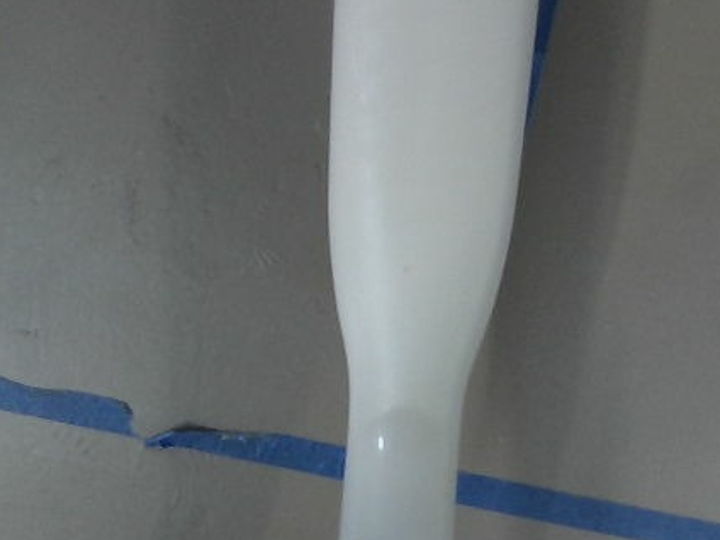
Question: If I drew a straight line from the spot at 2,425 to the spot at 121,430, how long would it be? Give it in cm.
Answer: 3.3 cm.

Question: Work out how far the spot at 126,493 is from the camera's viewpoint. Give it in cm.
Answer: 22.2 cm.

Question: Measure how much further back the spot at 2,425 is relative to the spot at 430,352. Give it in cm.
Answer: 6.7 cm.

